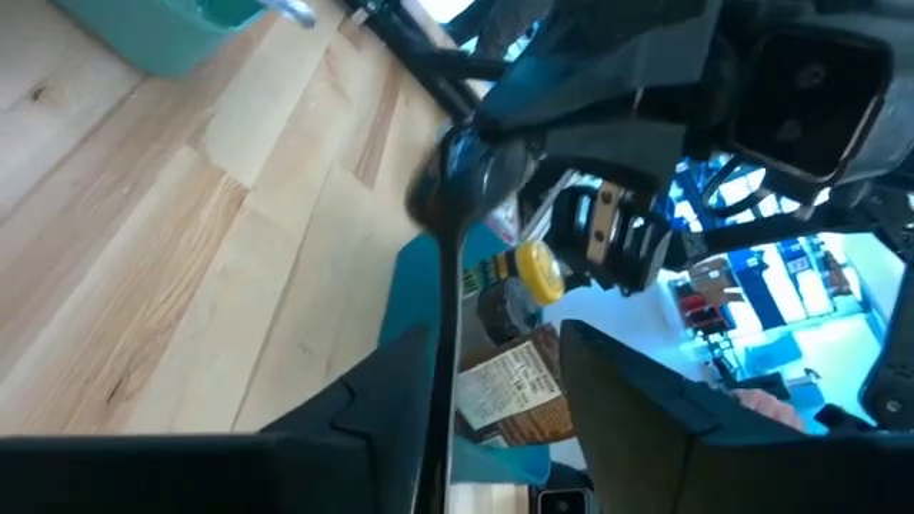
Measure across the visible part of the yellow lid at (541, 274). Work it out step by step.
Real size: about 4.7 cm
Edge pixels: (526, 243), (555, 302)
Apparent size = sqrt((555 - 526)^2 + (302 - 243)^2) = 66 px
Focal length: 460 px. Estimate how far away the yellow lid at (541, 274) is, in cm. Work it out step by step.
Depth = focal length * real size / apparent size = 460 * 4.7 / 66 = 32.8 cm
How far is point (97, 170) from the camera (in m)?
0.223
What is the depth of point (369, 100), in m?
0.445
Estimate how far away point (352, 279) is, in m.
0.335
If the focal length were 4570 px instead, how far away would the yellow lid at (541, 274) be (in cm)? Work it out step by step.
Depth = focal length * real size / apparent size = 4570 * 4.7 / 66 = 325.4 cm
